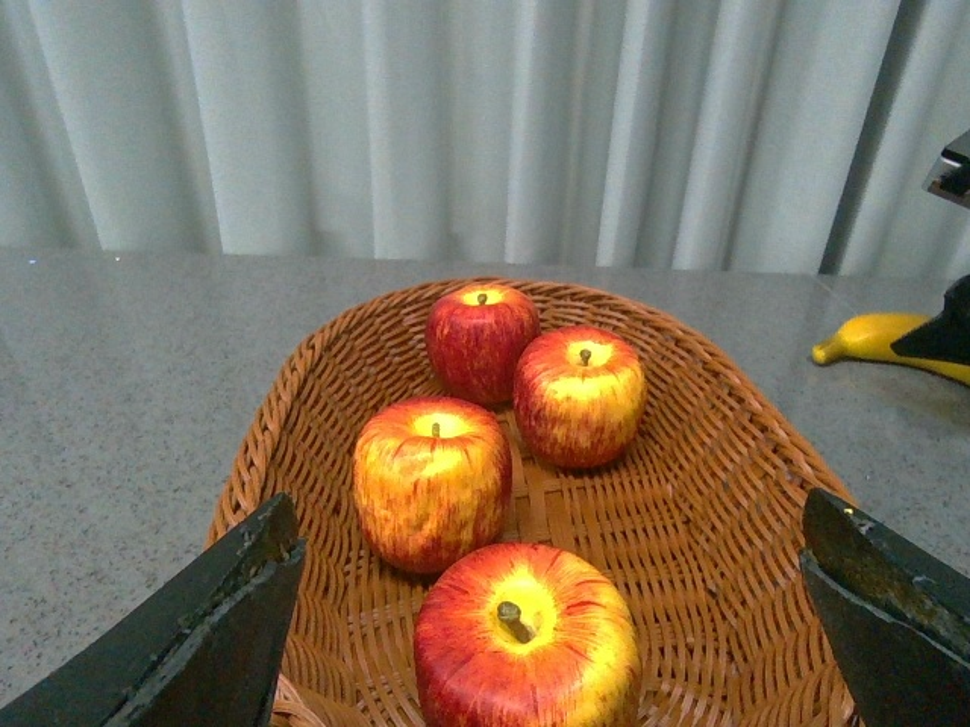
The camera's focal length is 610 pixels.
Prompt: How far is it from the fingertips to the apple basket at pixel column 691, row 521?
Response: About 8.7 inches.

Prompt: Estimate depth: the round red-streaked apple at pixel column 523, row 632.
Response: About 6.7 inches.

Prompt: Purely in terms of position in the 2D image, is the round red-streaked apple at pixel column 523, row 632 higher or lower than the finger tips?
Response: Lower.

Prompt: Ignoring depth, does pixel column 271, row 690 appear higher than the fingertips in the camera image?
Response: No.

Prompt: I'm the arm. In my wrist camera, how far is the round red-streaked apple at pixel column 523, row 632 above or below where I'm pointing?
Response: Down by 3.1 inches.

